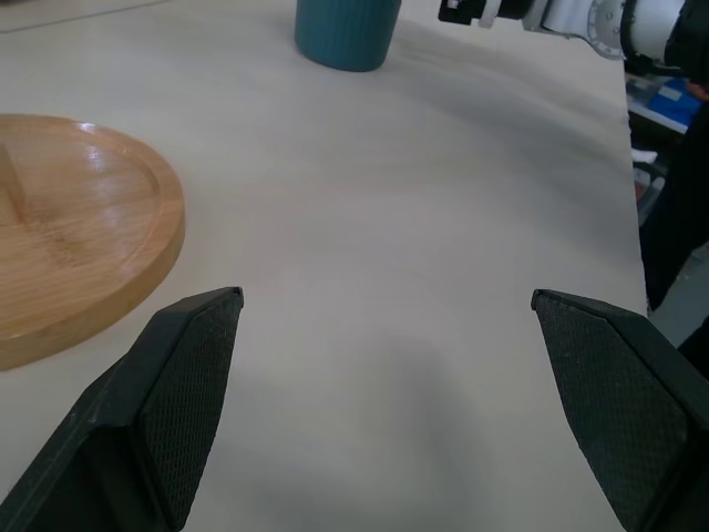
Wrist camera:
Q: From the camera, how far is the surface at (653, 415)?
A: 0.064 metres
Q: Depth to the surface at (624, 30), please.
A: 0.277 metres
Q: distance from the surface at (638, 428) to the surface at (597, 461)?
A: 0.014 metres
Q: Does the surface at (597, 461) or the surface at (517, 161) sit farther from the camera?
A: The surface at (517, 161)
